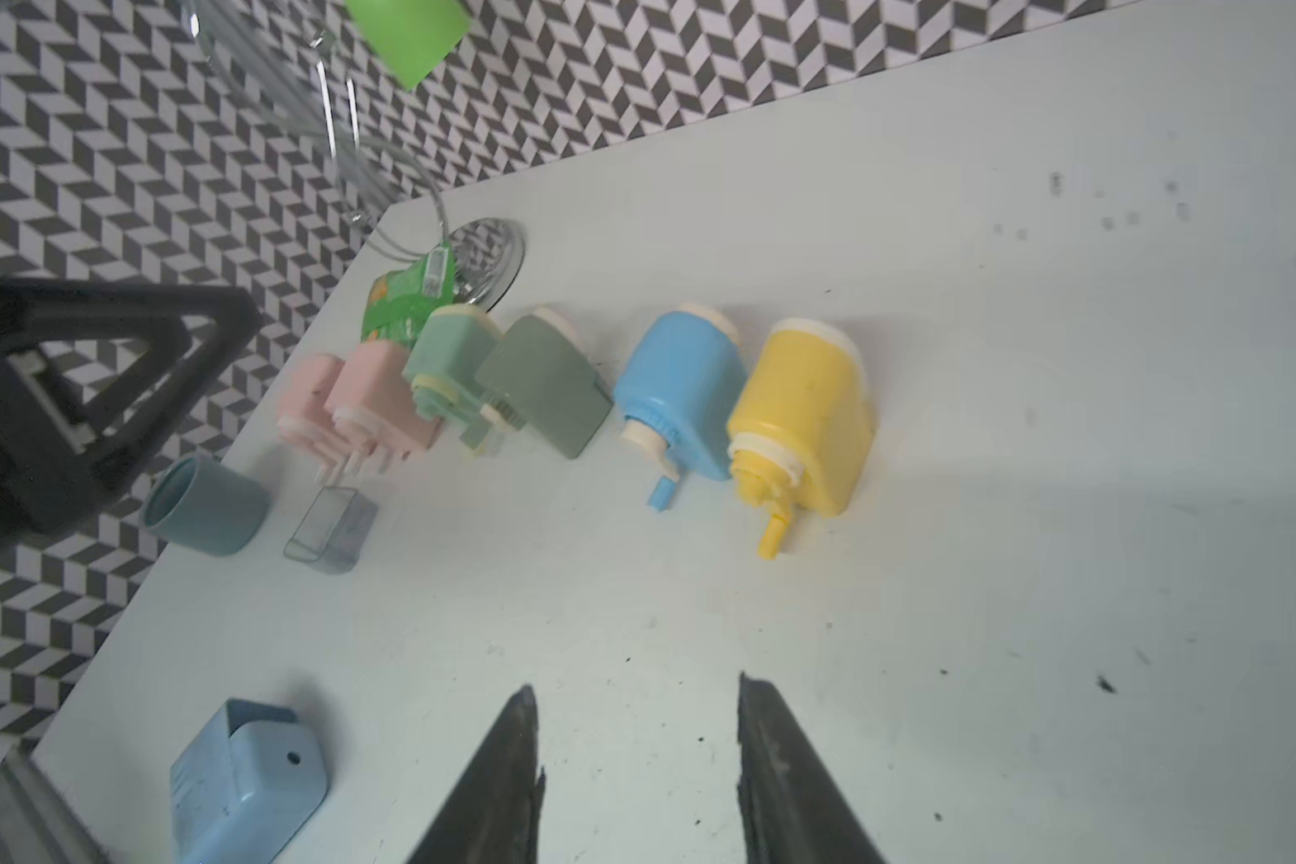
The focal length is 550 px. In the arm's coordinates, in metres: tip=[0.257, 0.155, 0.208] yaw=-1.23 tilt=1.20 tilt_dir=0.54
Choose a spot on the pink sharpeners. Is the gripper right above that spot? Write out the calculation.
Pink sharpeners: pixel (371, 396)
Spot straight below the gripper: (806, 805)
Gap right in the picture ≈ -0.278 m
Gap up in the picture ≈ 0.259 m
Picture right, in the arm's axes = (cos(yaw), sin(yaw)) = (cos(-1.23), sin(-1.23)) = (0.334, -0.942)
Picture up, in the arm's axes = (-sin(yaw), cos(yaw)) = (0.942, 0.334)
Move = gap right × picture right + gap up × picture up = -0.278 × (0.334, -0.942) + 0.259 × (0.942, 0.334) = (0.151, 0.348) m
New position = tip + move = (0.257, 0.155) + (0.151, 0.348) = (0.408, 0.503) m
Length of the move = √(0.151² + 0.348²) = 0.379 m
Lined up (within 0.02 m)? 0.379 ≥ 0.02, so no
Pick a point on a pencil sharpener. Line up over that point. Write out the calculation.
Pencil sharpener: pixel (248, 782)
Spot straight below the gripper: (806, 805)
Gap right in the picture ≈ -0.284 m
Gap up in the picture ≈ 0.012 m
Picture right, in the arm's axes = (cos(yaw), sin(yaw)) = (cos(-1.23), sin(-1.23)) = (0.334, -0.942)
Picture up, in the arm's axes = (-sin(yaw), cos(yaw)) = (0.942, 0.334)
Move = gap right × picture right + gap up × picture up = -0.284 × (0.334, -0.942) + 0.012 × (0.942, 0.334) = (-0.084, 0.272) m
New position = tip + move = (0.257, 0.155) + (-0.084, 0.272) = (0.173, 0.427) m
Length of the move = √((-0.084)² + 0.272²) = 0.285 m
Lined up already (within 0.02 m)? 0.285 ≥ 0.02, so no
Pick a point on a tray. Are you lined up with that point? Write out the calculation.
Tray: pixel (332, 528)
Spot straight below the gripper: (806, 805)
Gap right in the picture ≈ -0.325 m
Gap up in the picture ≈ 0.175 m
Picture right, in the arm's axes = (cos(yaw), sin(yaw)) = (cos(-1.23), sin(-1.23)) = (0.334, -0.942)
Picture up, in the arm's axes = (-sin(yaw), cos(yaw)) = (0.942, 0.334)
Move = gap right × picture right + gap up × picture up = -0.325 × (0.334, -0.942) + 0.175 × (0.942, 0.334) = (0.056, 0.365) m
New position = tip + move = (0.257, 0.155) + (0.056, 0.365) = (0.313, 0.520) m
Length of the move = √(0.056² + 0.365²) = 0.369 m
Lined up (within 0.02 m)? 0.369 ≥ 0.02, so no
